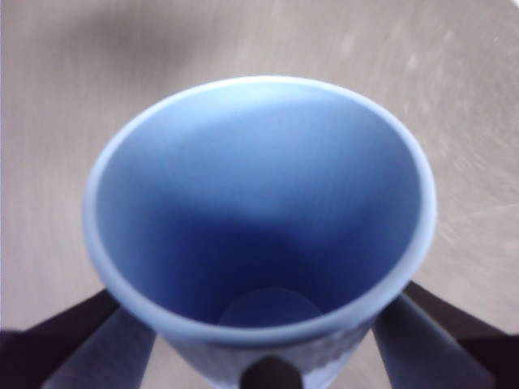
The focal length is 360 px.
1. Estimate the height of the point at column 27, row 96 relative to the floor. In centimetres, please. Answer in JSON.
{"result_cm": 0}
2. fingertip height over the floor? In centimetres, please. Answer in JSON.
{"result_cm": 11}
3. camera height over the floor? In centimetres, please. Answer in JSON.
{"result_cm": 23}
